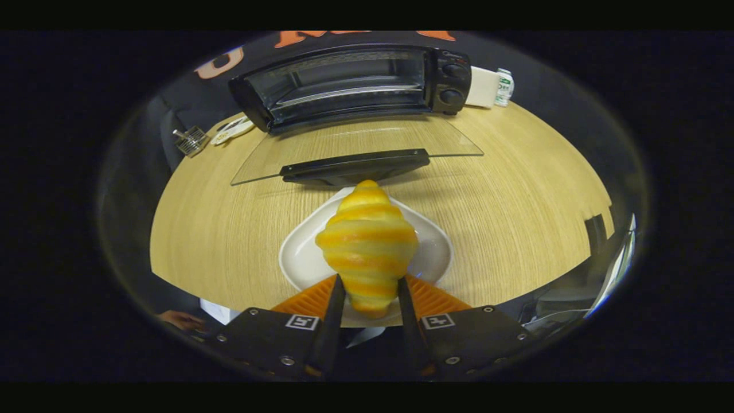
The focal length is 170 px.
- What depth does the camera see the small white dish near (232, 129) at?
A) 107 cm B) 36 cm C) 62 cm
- B
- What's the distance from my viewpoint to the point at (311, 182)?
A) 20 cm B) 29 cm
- A
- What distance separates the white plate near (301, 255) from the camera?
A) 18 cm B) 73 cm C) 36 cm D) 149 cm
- A
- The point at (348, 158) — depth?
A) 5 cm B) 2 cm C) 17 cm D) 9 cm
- C
